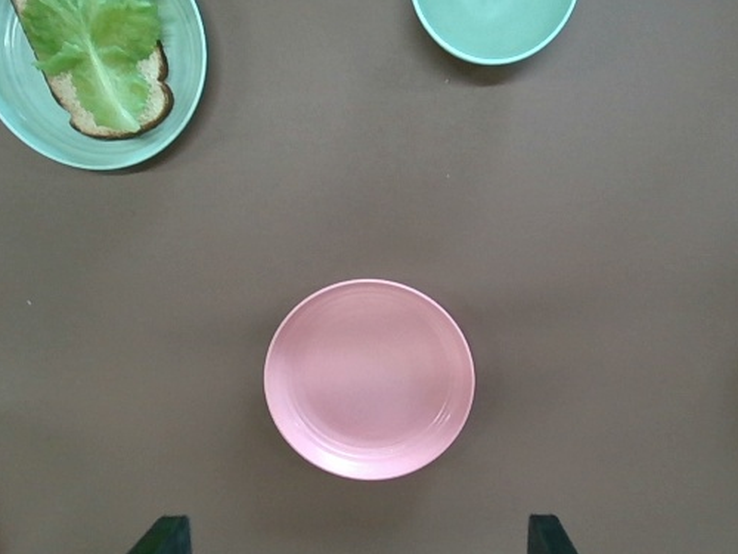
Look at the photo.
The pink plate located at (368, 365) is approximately 19.8 cm in width.
